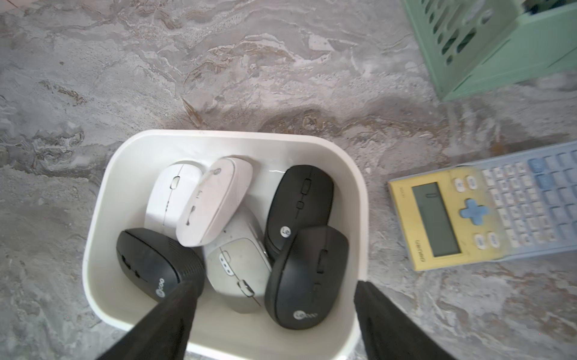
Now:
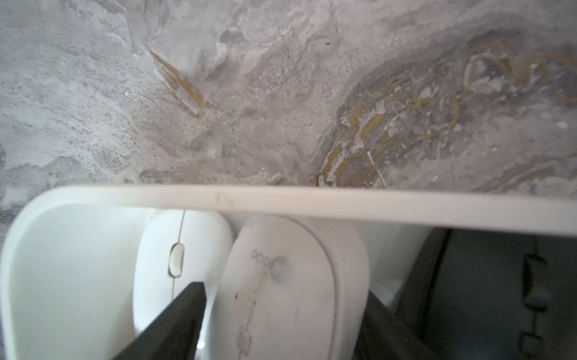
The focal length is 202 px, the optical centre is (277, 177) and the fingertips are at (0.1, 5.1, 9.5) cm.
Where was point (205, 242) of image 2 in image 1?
[189, 177]
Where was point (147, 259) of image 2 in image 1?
[161, 181]
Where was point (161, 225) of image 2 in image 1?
[171, 169]
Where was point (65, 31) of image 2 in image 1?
[143, 85]
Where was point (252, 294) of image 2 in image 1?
[204, 178]
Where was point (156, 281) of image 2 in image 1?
[163, 190]
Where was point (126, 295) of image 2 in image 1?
[144, 200]
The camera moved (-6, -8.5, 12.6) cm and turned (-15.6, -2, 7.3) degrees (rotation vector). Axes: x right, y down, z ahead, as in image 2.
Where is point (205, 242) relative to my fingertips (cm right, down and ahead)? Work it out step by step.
In image 1: (189, 177)
Lens distortion: small
With the camera's turn undone = (189, 177) rotated by (15.6, 2, -7.3) degrees = (192, 132)
Disparity in y = 132 - 242 = -110 px
Pixels from centre = 132 - 177 = -45 px
Depth = (focal length * move down - pixels from centre * move ahead) / disparity = (202 * (-8.5) - (-45) * 12.6) / (-110) = (-1717 - (-567)) / (-110) = -1150 / (-110) = 10.5 cm
Right of the camera ≈ -3.7 cm
Down from the camera ≈ 3.2 cm
Offset = (right, down, depth) - fingertips = (-3.7, 3.2, 10.5) - (0.1, 5.1, 9.5) = (-3.8, -1.9, 1.0) cm
Is that point where the fingertips would close? no
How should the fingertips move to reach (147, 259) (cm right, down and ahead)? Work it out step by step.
In image 1: (161, 181)
Lens distortion: small
With the camera's turn undone = (161, 181) rotated by (15.6, 2, -7.3) degrees = (166, 140)
Disparity in y = 140 - 259 = -119 px
Pixels from centre = 140 - 177 = -37 px
Depth = (focal length * move down - pixels from centre * move ahead) / disparity = (202 * (-8.5) - (-37) * 12.6) / (-119) = (-1717 - (-466.2)) / (-119) = -1250.8 / (-119) = 10.5 cm
Right of the camera ≈ -6.7 cm
Down from the camera ≈ 4.0 cm
Offset = (right, down, depth) - fingertips = (-6.7, 4.0, 10.5) - (0.1, 5.1, 9.5) = (-6.8, -1.1, 1.0) cm
Is that point where the fingertips would close? no
